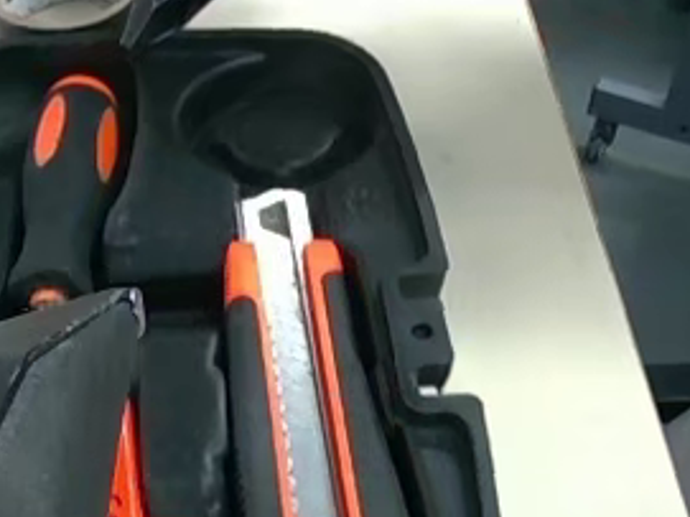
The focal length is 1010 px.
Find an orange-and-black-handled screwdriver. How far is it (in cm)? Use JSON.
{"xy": [75, 154], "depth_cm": 27.4}
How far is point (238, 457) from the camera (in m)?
0.215
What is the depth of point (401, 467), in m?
0.219
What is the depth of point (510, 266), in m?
0.280
